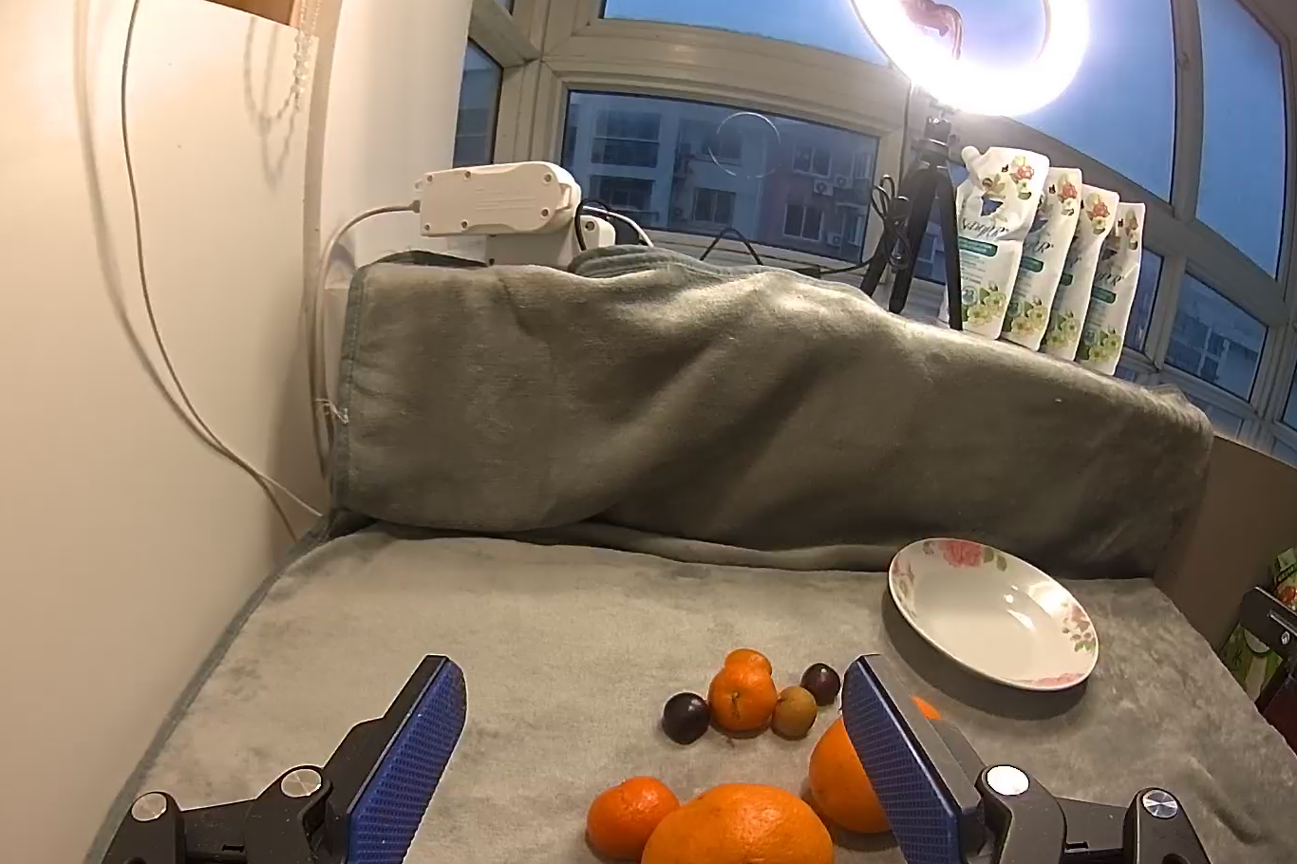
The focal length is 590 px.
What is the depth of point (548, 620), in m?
0.36
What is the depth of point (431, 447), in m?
0.39
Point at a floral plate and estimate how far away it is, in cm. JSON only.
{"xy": [985, 606], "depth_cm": 40.8}
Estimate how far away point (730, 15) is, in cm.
82.0
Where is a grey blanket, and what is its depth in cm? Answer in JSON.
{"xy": [667, 396], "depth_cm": 38.5}
